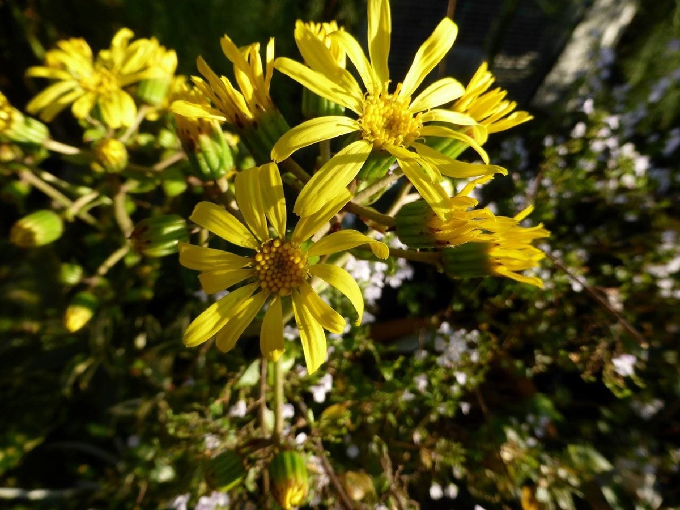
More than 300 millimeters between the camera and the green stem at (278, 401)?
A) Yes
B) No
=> B
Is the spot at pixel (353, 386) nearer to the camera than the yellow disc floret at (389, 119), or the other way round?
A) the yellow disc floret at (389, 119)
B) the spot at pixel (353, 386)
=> A
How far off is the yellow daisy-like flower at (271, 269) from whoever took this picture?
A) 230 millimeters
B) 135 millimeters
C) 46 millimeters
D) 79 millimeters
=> B
